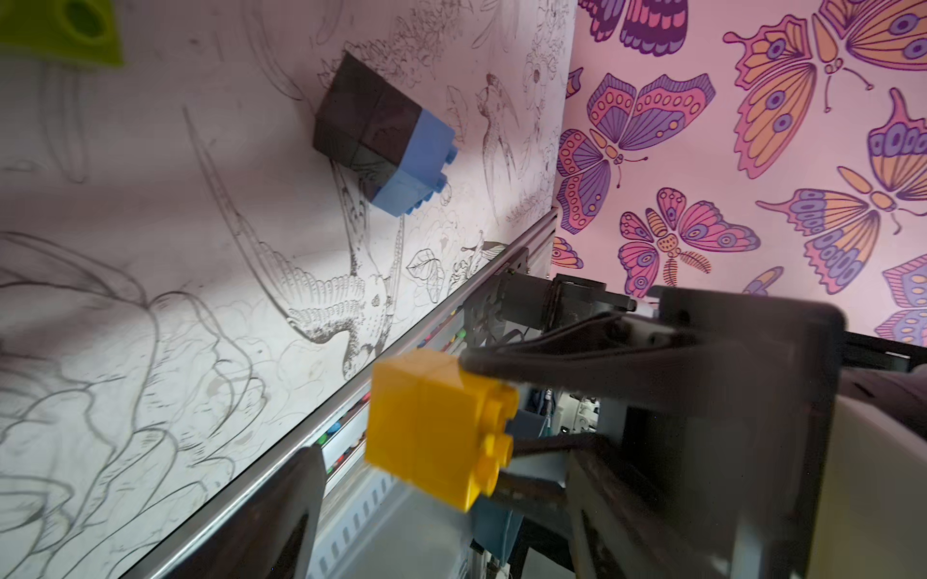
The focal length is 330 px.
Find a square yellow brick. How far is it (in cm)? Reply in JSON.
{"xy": [439, 441], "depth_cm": 9.6}
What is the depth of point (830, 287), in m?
0.47
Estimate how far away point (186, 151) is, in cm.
11.9
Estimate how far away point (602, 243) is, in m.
0.60
